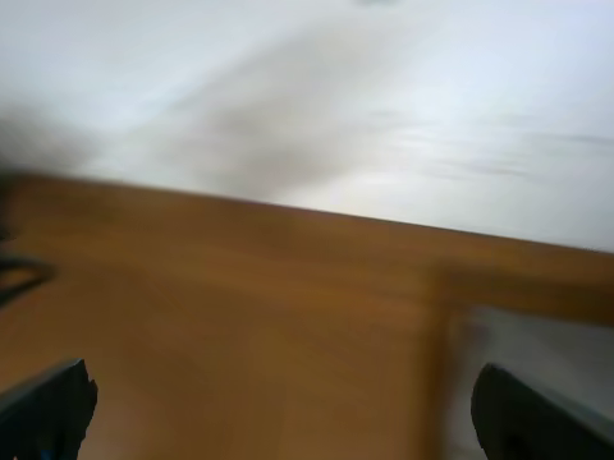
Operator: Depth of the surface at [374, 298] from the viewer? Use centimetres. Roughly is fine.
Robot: 55 centimetres
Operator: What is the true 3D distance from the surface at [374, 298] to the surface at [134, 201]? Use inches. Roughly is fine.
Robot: 17 inches
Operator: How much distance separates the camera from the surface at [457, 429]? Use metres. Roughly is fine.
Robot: 0.46 metres
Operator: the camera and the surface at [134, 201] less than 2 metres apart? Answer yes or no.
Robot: Yes
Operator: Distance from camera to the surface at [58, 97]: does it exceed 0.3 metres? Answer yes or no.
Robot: Yes
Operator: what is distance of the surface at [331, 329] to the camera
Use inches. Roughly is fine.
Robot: 21 inches
